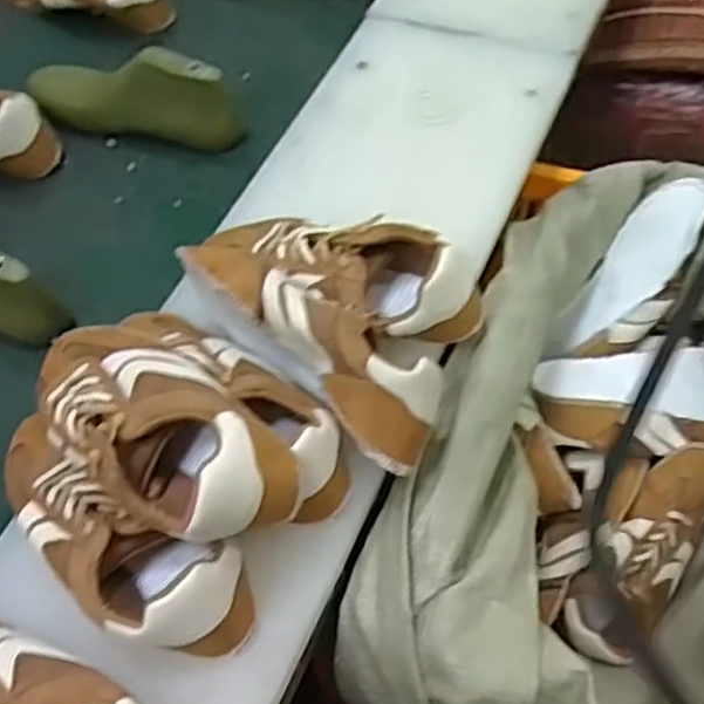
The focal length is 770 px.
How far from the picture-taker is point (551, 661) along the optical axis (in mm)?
541

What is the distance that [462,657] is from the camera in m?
0.529

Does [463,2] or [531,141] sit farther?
[463,2]

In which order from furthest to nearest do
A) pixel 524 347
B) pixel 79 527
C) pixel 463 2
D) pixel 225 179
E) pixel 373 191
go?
pixel 463 2 > pixel 225 179 > pixel 373 191 > pixel 524 347 > pixel 79 527

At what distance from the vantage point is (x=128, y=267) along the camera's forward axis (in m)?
0.789

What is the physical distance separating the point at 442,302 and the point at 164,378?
22.4 centimetres

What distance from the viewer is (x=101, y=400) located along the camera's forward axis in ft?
1.690

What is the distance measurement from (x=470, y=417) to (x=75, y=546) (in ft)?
1.005

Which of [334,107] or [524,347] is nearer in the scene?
[524,347]

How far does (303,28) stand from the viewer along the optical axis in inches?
40.27

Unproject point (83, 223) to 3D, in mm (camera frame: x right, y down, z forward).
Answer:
(-289, -137, 839)

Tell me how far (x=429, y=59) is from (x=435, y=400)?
1.584ft

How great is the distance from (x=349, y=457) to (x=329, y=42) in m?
0.628

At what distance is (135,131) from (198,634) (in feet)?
2.019

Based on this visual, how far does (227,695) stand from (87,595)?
0.113 metres

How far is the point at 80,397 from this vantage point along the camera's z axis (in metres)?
0.530

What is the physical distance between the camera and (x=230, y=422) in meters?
0.469

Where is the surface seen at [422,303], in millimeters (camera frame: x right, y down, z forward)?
(53, -35, 601)

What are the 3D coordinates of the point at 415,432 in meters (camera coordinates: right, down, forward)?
(0.044, 0.057, 0.542)

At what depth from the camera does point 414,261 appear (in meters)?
0.685

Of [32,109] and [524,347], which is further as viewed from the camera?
[32,109]

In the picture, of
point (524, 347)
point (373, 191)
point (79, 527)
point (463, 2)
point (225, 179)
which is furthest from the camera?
point (463, 2)

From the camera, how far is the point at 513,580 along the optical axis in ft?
1.851
